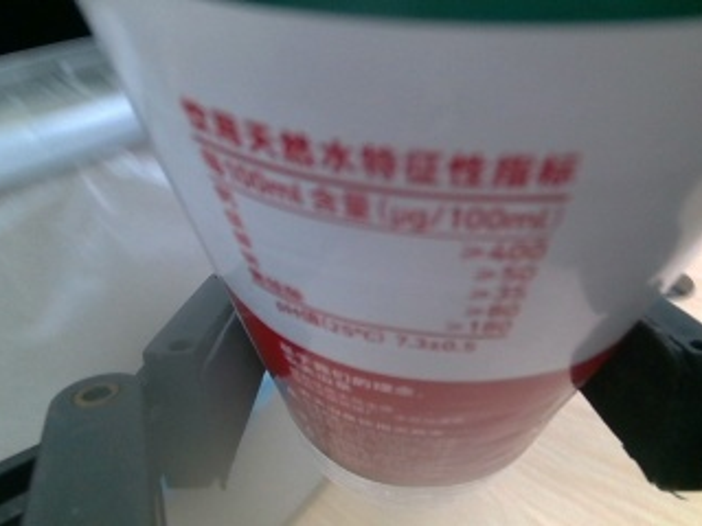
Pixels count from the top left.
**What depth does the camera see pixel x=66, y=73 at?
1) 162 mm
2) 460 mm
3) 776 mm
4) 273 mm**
4)

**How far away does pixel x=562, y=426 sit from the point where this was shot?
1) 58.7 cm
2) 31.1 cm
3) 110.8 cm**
2)

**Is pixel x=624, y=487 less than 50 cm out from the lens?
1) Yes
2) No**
1)

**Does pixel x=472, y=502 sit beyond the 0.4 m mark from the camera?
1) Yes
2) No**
2)

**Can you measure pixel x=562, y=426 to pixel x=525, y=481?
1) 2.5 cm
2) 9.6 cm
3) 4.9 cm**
3)

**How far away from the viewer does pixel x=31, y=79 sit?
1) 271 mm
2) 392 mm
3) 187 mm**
1)

